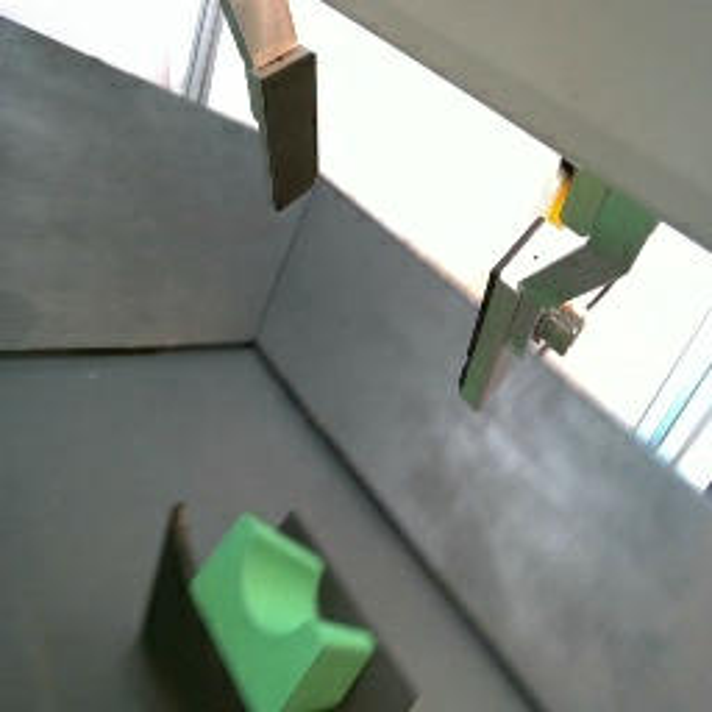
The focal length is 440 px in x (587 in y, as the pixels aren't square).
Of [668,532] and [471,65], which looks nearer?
[471,65]

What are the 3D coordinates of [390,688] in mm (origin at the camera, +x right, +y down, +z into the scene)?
(25, 145, 253)

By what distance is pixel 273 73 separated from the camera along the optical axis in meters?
0.133

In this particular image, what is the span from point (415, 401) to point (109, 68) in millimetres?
382

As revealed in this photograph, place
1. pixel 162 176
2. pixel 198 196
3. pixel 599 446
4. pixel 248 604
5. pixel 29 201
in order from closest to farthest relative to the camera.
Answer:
1. pixel 248 604
2. pixel 29 201
3. pixel 599 446
4. pixel 162 176
5. pixel 198 196

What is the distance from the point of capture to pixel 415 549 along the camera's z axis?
0.391 metres

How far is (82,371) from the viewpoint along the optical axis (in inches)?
14.27

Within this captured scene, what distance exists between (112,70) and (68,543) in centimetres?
33.1

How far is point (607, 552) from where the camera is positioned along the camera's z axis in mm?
363

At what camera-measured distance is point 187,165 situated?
1.518 ft

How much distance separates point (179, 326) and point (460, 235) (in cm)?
36.3

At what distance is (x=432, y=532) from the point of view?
1.284 ft

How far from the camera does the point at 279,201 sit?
0.154 metres

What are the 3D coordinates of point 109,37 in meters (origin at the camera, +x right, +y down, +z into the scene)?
(-0.467, -0.475, 0.847)

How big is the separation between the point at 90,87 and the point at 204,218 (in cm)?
13.3

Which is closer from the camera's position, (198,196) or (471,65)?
(471,65)

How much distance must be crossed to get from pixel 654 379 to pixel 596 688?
0.857 feet

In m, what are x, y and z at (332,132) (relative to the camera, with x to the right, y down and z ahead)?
(-0.025, -0.280, 0.714)

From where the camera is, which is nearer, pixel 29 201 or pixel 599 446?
pixel 29 201

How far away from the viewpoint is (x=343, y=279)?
0.529 m

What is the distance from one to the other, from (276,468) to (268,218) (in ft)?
0.845

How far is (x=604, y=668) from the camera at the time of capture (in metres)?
0.331

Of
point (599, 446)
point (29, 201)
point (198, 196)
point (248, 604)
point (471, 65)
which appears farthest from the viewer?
point (198, 196)
